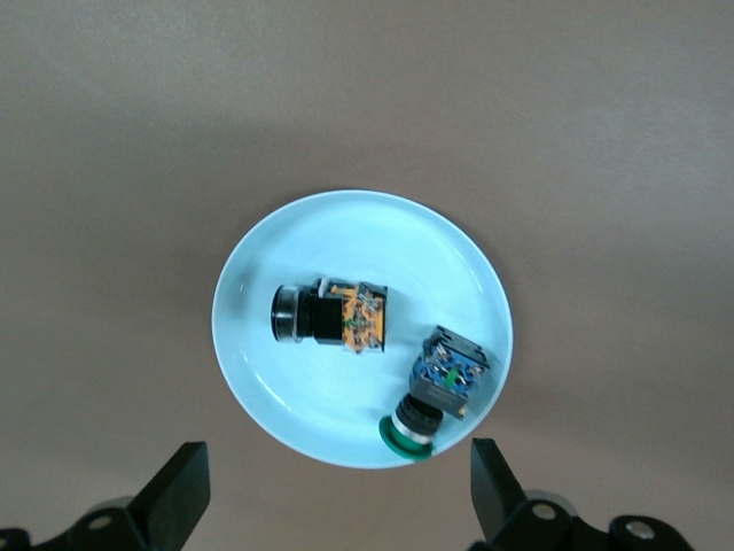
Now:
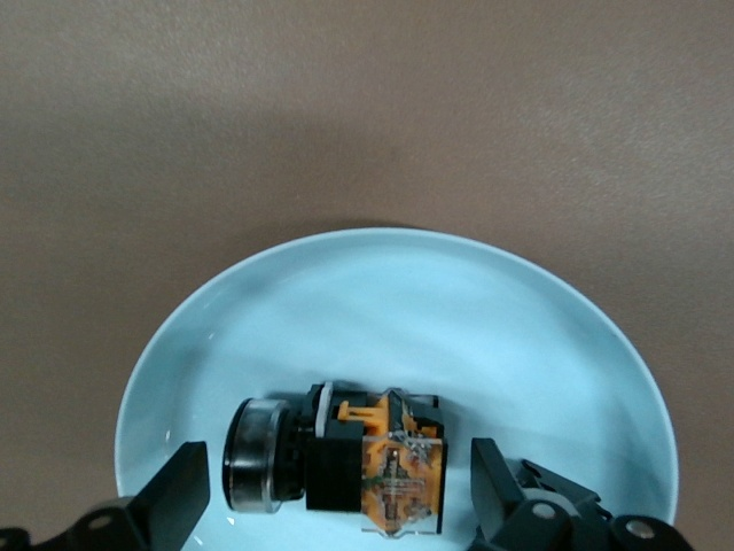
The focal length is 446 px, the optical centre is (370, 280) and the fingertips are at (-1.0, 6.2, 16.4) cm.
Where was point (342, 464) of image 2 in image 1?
[331, 312]
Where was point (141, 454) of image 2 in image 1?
[226, 316]
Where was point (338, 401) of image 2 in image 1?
[331, 286]
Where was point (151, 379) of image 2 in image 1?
[231, 277]
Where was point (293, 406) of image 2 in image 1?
[306, 289]
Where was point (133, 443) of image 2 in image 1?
[221, 310]
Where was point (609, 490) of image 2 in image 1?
[483, 341]
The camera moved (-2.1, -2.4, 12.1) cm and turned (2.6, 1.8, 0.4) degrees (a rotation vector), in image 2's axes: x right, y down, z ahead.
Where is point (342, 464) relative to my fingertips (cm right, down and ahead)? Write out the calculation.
Same point in image 1: (331, 312)
Lens distortion: small
With the camera's turn undone = (331, 312) rotated by (-2.6, -1.8, -0.4) degrees = (317, 333)
Parallax in y = 333 − 464 = -131 px
Pixels from centre = 333 − 280 = 53 px
Depth = (focal length × move down − pixels from centre × move ahead) / parallax = (446 × (-2.4) − 53 × 12.1) / (-131) = (-1070.4 − 641.3) / (-131) = -1711.7 / (-131) = 13.1 cm
Right of the camera = (x − centre x) × depth / focal length = (342 − 370) × 13.1 / 446 = -0.8 cm
Down from the camera = (y − centre y) × depth / focal length = (464 − 280) × 13.1 / 446 = 5.4 cm
Offset = (right, down, depth) − fingertips = (-0.8, 5.4, 13.1) − (-1.0, 6.2, 16.4) = (0.2, -0.8, -3.3) cm
If I closed now, would that point be between the fingertips? maybe
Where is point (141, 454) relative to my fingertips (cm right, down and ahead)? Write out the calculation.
Same point in image 1: (226, 316)
Lens distortion: small
With the camera's turn undone = (226, 316) rotated by (-2.6, -1.8, -0.4) degrees = (210, 338)
Parallax in y = 338 − 454 = -116 px
Pixels from centre = 338 − 280 = 58 px
Depth = (focal length × move down − pixels from centre × move ahead) / parallax = (446 × (-2.4) − 58 × 12.1) / (-116) = (-1070.4 − 701.8) / (-116) = -1772.2 / (-116) = 15.3 cm
Right of the camera = (x − centre x) × depth / focal length = (141 − 370) × 15.3 / 446 = -7.9 cm
Down from the camera = (y − centre y) × depth / focal length = (454 − 280) × 15.3 / 446 = 6.0 cm
Offset = (right, down, depth) − fingertips = (-7.9, 6.0, 15.3) − (-1.0, 6.2, 16.4) = (-6.9, -0.2, -1.1) cm
If I closed now, would that point be between the fingertips? no
